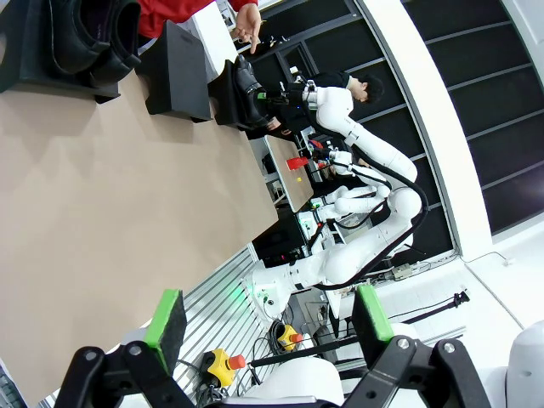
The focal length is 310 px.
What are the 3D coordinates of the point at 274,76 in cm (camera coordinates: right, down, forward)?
(4.8, -232.7, 511.4)

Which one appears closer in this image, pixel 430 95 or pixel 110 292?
pixel 110 292

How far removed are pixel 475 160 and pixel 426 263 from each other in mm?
1825

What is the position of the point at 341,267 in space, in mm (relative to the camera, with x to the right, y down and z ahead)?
(238, 200, 1021)

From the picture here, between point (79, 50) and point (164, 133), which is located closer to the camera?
point (79, 50)

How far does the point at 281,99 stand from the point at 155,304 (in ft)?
2.847

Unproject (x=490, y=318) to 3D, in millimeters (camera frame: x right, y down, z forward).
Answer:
(2455, 1231, 2690)

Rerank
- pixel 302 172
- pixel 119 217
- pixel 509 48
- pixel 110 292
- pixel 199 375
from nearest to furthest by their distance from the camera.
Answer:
pixel 110 292 < pixel 119 217 < pixel 199 375 < pixel 302 172 < pixel 509 48

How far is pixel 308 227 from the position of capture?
7.551 feet

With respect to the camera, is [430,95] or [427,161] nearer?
[430,95]

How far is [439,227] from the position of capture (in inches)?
172.97

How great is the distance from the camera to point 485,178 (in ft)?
12.890

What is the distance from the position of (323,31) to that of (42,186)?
5312 millimetres

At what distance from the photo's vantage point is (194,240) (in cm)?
67.3

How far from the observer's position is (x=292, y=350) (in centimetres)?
116.8

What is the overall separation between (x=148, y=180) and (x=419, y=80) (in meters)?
4.600

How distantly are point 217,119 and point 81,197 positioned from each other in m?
0.713

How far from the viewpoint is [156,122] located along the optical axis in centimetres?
68.2

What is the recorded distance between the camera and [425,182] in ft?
14.338

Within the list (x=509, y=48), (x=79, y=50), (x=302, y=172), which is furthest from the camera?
(x=509, y=48)

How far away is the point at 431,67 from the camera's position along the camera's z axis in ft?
12.778

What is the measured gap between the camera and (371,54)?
4.427 metres

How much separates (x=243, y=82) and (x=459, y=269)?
4.330 metres
